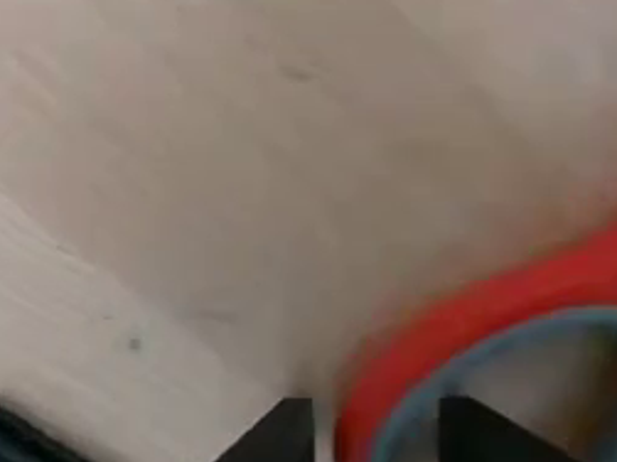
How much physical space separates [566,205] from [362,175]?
2.6 centimetres

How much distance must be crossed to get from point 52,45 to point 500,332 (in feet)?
0.211

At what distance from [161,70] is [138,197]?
1.6cm

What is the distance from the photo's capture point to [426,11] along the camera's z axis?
3.65 inches

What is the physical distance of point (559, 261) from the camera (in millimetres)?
100

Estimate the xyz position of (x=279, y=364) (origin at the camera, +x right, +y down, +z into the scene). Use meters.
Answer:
(-0.004, 0.019, 0.109)

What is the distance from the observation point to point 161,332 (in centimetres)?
10.7

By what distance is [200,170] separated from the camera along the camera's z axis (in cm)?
9.9

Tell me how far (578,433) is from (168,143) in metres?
0.069

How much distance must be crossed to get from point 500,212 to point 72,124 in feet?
0.178

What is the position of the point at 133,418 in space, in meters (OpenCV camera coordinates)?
(-0.025, 0.027, 0.112)

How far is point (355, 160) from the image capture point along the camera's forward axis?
0.324ft

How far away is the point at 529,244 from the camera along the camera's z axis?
0.103 m

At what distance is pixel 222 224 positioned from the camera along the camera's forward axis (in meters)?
0.102

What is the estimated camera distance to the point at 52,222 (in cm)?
10.2

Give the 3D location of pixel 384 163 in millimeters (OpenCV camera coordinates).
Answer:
(9, -8, 99)

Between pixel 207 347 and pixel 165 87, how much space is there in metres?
0.035

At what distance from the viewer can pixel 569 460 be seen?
0.267ft
